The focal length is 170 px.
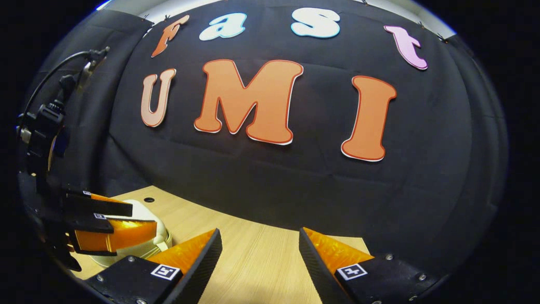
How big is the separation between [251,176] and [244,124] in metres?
0.204

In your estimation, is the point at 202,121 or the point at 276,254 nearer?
the point at 276,254

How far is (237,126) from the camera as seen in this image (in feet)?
1.797

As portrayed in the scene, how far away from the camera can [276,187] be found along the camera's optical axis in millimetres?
568

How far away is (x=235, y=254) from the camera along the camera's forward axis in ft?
1.407

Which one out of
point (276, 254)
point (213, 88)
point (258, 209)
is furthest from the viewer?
point (258, 209)

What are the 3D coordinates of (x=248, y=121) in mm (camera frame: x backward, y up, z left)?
(-535, 115, 68)

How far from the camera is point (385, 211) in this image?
486 millimetres

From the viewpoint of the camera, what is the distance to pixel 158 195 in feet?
2.269

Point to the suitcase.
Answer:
(144,212)

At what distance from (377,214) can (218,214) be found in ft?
2.140

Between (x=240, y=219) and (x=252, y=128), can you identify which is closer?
(x=252, y=128)

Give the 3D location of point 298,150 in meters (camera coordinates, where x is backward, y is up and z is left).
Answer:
(-0.519, 0.005, -0.091)

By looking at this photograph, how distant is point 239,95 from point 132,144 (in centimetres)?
71.5

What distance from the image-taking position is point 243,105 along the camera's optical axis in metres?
0.531

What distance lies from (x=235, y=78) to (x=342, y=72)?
36.1 cm

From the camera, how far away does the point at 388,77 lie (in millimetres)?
415

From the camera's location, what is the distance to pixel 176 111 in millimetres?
608
